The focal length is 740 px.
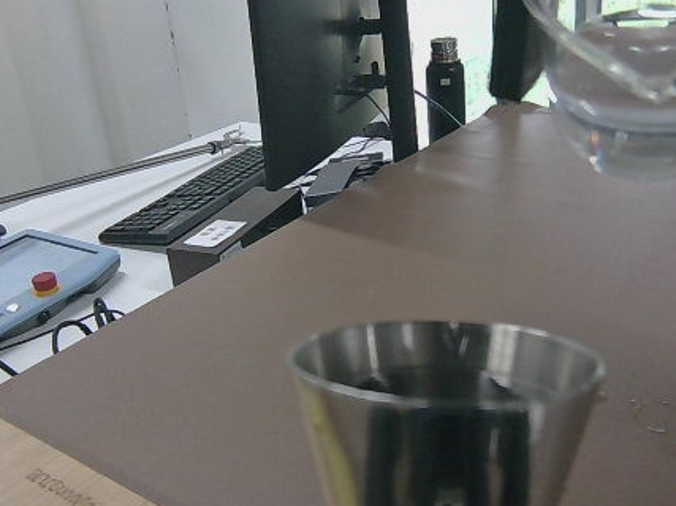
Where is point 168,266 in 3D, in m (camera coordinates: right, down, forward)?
(-0.239, 0.019, 1.055)

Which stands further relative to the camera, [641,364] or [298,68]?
[298,68]

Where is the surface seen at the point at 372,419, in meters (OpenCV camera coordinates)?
(0.004, 0.021, 0.092)

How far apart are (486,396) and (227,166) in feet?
4.228

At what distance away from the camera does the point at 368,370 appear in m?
0.125

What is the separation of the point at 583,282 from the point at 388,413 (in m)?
0.653

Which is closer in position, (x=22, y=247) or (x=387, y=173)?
(x=387, y=173)

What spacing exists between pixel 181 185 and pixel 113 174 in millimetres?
149

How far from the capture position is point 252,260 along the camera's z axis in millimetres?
819

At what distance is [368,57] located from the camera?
1130mm

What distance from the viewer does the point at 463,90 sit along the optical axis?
1300 mm

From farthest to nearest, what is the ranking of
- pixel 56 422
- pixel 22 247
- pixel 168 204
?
pixel 168 204, pixel 22 247, pixel 56 422

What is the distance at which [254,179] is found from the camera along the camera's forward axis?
1286 millimetres

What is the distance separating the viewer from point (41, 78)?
2579 millimetres

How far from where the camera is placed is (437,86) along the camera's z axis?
1.274 meters

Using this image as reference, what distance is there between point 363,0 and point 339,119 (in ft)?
0.628

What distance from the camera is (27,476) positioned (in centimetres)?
50.5

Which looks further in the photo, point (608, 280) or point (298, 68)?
point (298, 68)

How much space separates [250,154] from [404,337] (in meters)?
1.342

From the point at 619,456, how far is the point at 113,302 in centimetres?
68.7

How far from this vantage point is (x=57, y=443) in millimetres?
563

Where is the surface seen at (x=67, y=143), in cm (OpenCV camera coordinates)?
(-96.1, -39.2, 264.7)

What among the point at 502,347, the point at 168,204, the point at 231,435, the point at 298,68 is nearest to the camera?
the point at 502,347
